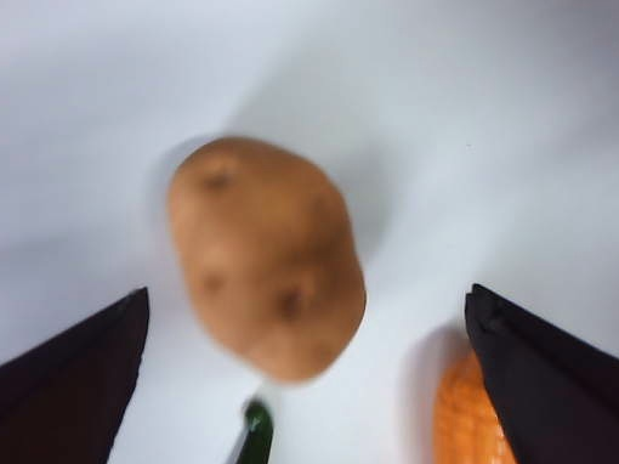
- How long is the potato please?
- I'd put the potato at 8.8 cm.
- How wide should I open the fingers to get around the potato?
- I'd estimate 6.2 cm.
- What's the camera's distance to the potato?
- 18.2 cm from the camera.
